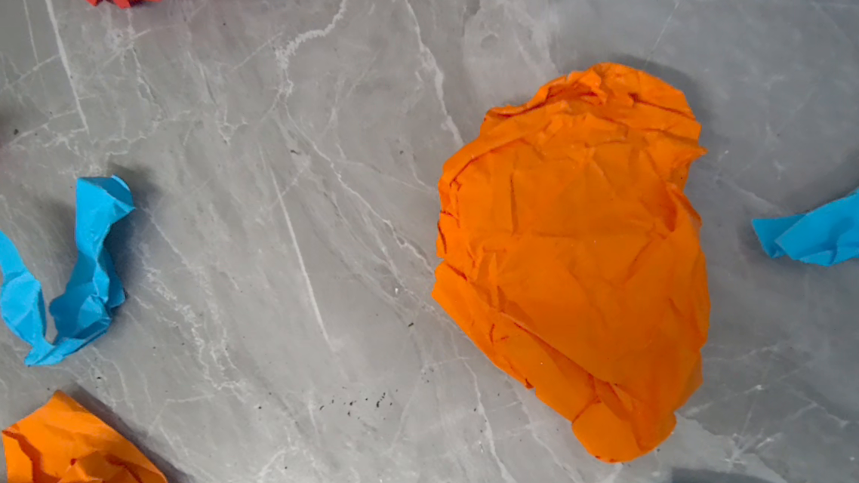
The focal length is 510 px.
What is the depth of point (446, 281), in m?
0.170
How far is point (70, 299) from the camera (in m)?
0.188
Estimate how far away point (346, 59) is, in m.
0.195
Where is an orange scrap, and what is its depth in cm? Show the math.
Position in the image: (572, 287)
Endpoints: (442, 262), (705, 262)
Size in pixels = 705 - 442 = 263 px
Actual size ≈ 8.2 cm
Distance from the camera = focal length * actual size / size in pixels = 510 * 8.2 / 263 = 15.9 cm
